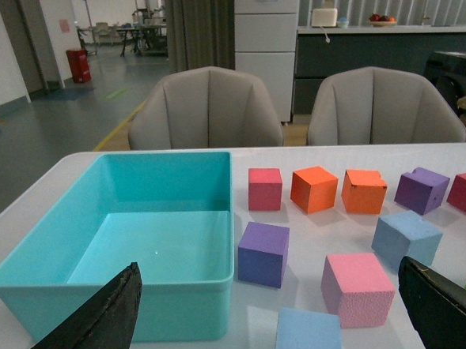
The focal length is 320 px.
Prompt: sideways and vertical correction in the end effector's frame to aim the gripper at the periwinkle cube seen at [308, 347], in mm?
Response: Right 59 mm, then down 190 mm.

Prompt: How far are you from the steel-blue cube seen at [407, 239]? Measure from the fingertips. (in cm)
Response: ~38.3 cm.

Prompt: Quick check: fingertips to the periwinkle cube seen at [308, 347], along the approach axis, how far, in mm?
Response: ~97 mm.

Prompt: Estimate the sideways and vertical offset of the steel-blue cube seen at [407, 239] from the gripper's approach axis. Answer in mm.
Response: Right 221 mm, then down 189 mm.

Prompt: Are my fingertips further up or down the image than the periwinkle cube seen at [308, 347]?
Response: Up.

